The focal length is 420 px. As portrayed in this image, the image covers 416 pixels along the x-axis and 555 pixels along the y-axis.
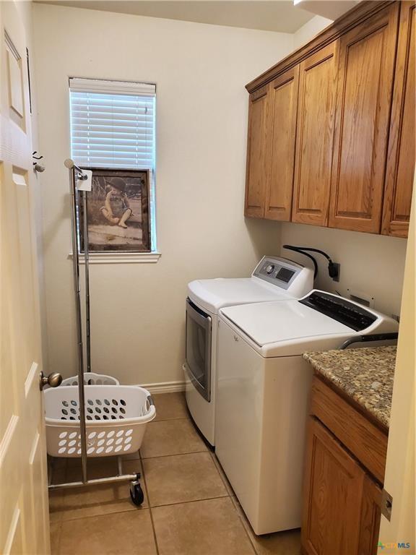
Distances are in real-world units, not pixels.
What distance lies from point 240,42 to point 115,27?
835mm

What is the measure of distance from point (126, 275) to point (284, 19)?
6.48 ft

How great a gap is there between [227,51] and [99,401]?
2417 millimetres

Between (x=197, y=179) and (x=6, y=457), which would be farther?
(x=197, y=179)

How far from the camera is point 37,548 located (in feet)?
3.86

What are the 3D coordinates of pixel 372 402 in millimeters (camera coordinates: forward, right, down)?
(1248, 484, 369)

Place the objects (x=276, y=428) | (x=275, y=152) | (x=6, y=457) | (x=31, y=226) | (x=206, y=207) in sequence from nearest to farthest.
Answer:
(x=6, y=457) < (x=31, y=226) < (x=276, y=428) < (x=275, y=152) < (x=206, y=207)

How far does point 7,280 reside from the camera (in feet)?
2.91

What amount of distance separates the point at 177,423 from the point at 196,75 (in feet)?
7.64

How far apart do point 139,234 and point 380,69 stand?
183 centimetres

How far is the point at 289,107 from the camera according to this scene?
2.38 metres

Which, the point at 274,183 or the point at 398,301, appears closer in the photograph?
the point at 398,301

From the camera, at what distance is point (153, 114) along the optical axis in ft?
9.34

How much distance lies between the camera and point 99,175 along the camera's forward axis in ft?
9.32

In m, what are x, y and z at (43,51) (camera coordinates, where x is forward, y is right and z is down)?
(2.60, -1.01, -1.38)

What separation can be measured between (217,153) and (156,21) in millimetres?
908

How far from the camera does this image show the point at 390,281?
6.71ft

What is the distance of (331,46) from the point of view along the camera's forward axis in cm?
196

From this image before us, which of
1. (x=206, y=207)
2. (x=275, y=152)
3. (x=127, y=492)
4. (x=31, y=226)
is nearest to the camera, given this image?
(x=31, y=226)

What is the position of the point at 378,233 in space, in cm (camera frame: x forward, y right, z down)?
(170, 68, -18)

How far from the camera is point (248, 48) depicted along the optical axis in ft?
9.52

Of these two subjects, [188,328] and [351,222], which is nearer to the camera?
[351,222]

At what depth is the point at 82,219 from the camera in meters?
2.85
